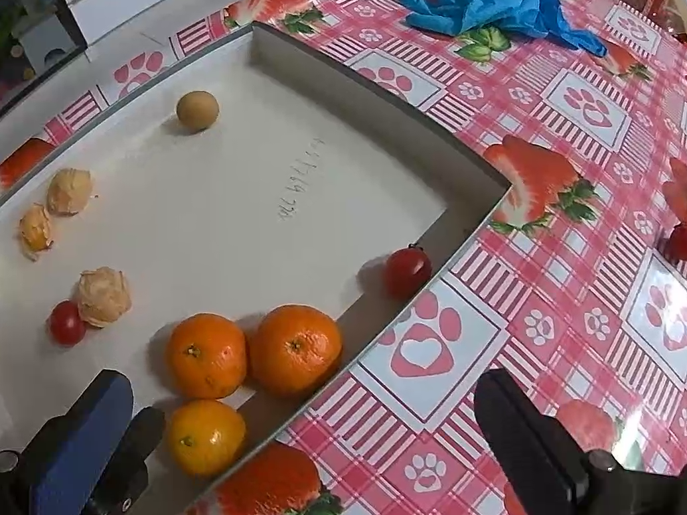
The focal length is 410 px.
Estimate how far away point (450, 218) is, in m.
0.214
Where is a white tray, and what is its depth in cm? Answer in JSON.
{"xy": [225, 221], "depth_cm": 22.2}
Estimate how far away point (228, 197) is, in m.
0.229
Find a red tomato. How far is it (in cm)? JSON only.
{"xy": [66, 326], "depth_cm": 18.1}
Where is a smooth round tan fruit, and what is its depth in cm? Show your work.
Position in the image: (196, 111)
Edge pixels: (179, 120), (216, 99)
Size in pixels = sqrt((216 - 179)^2 + (120 - 99)^2) = 43 px
Actual size: about 2.7 cm
Distance from the camera = focal length * actual size / size in pixels = 410 * 2.7 / 43 = 25.7 cm
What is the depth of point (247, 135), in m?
0.249
